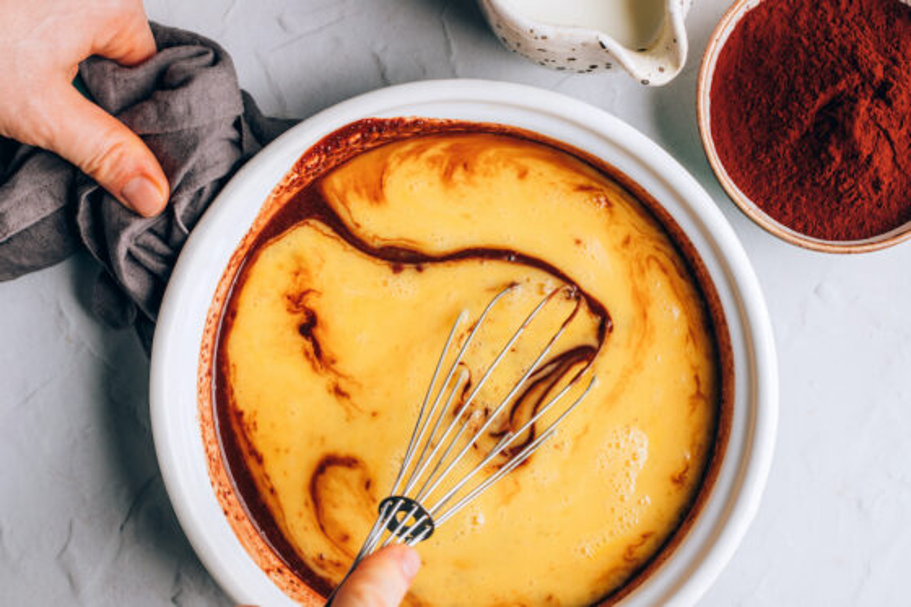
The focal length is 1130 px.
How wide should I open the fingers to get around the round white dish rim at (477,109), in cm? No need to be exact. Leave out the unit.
24

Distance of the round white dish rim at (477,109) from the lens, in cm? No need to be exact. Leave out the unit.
45

